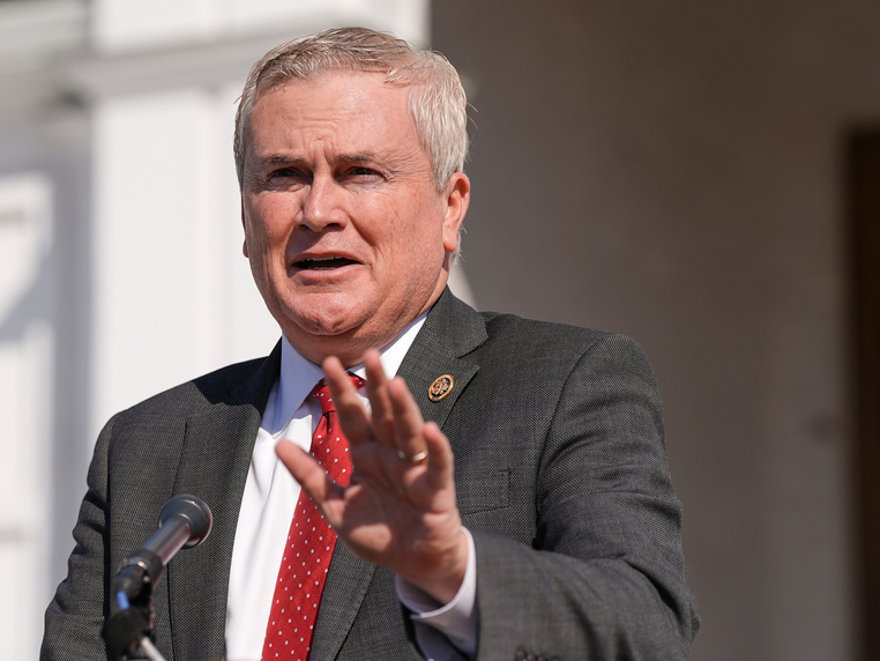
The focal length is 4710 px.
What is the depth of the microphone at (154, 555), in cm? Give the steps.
Edges: (204, 502), (114, 598)
True size parallel to the image plane: about 9.3 cm
Size in the image = sqrt((204 - 114)^2 + (598 - 502)^2) = 132 px
Distance from the camera = focal length * true size / size in the image = 4710 * 9.3 / 132 = 331.8 cm
